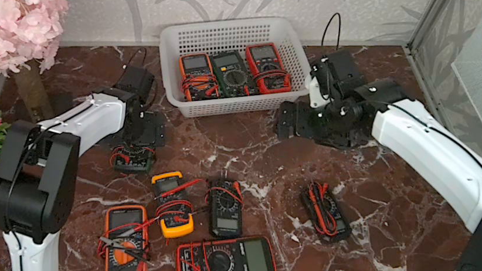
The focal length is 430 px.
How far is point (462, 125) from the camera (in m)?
1.08
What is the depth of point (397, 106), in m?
0.58
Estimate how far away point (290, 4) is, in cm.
118.0
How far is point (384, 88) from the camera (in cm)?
61.3
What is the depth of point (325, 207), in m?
0.89
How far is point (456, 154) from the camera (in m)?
0.51
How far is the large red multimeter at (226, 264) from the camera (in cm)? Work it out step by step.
Edges: (176, 269), (276, 260)
Real span ≈ 19.3 cm
Apparent span = sqrt((276 - 176)^2 + (269 - 260)^2) = 100 px
Depth = focal length * real span / apparent span = 430 * 19.3 / 100 = 83.0 cm
